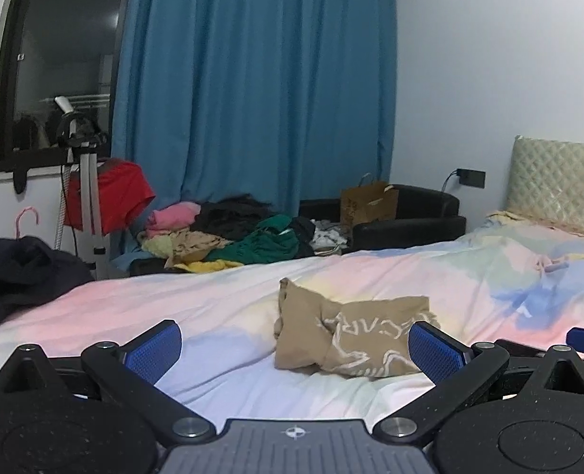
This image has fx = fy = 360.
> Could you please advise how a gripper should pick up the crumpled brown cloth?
Please pinch a raised fold gently and lift it slowly so that the bedding beneath isn't caught.
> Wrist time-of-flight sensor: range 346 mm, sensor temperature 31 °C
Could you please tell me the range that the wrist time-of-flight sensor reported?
The wrist time-of-flight sensor reported a range of 346 mm.
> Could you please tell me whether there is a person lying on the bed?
No, there isn't.
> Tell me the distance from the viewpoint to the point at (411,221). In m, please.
Looks like 1.66 m.
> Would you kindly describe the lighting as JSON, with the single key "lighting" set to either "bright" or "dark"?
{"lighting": "bright"}
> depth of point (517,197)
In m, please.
1.45 m.
